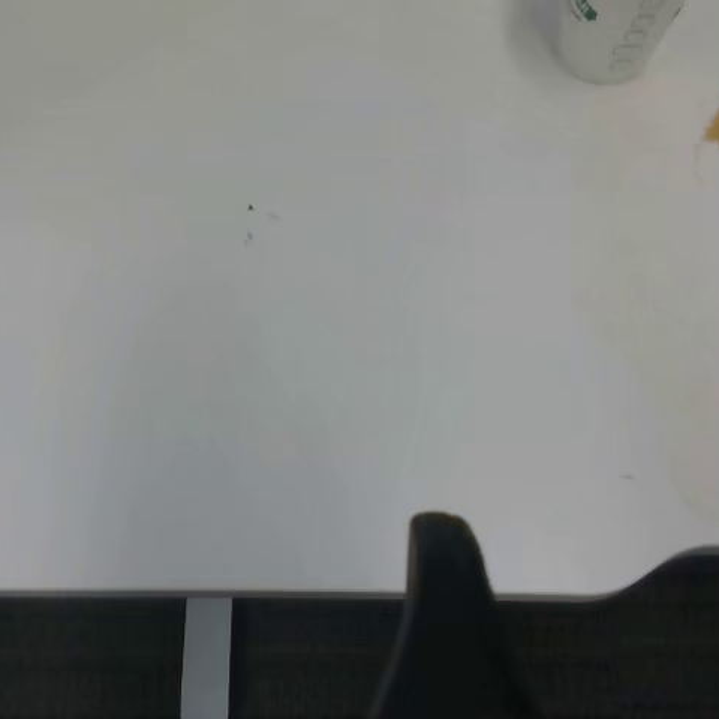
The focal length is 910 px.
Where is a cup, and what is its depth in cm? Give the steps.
Position in the image: (604, 38)
Endpoints: (557, 42), (659, 42)
Size in pixels = 659 - 557 = 102 px
True size ≈ 6.3 cm
Distance = focal length · true size / size in pixels = 910 · 6.3 / 102 = 56.2 cm
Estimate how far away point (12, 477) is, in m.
0.501
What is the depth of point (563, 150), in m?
0.585
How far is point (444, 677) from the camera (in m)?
0.089
